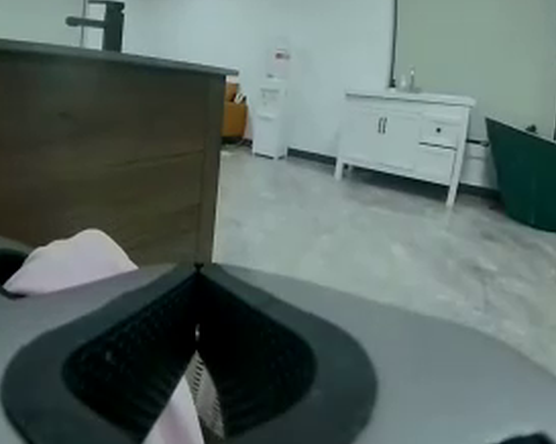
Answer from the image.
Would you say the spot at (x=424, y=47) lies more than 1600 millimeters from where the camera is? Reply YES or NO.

YES

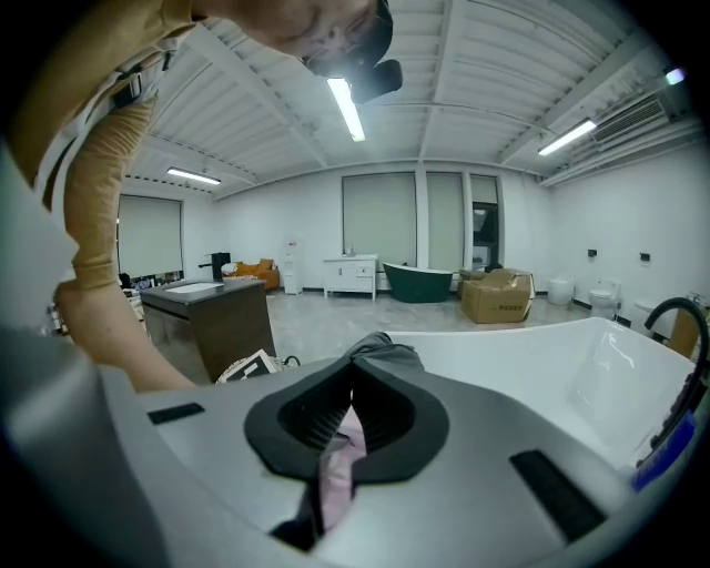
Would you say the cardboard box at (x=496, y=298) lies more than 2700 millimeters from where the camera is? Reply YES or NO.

NO

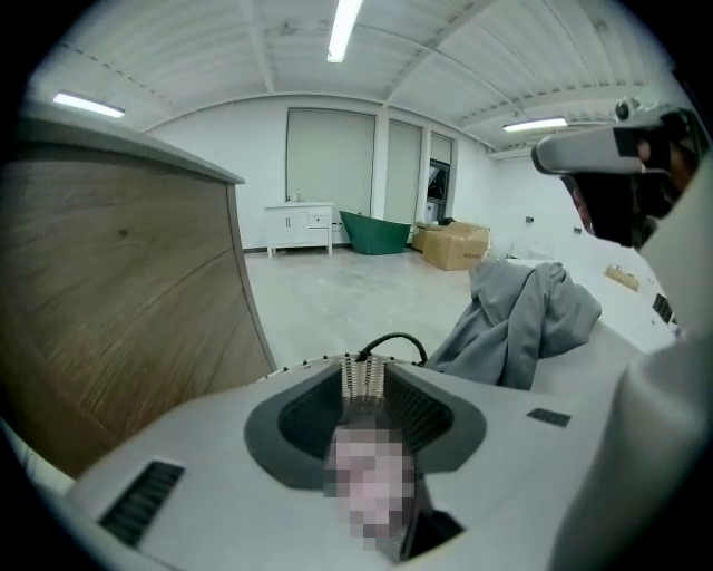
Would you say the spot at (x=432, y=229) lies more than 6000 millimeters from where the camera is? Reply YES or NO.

NO

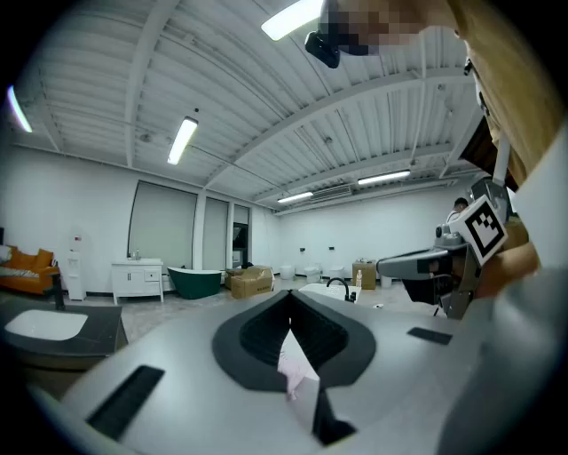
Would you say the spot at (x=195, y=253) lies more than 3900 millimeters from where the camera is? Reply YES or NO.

NO

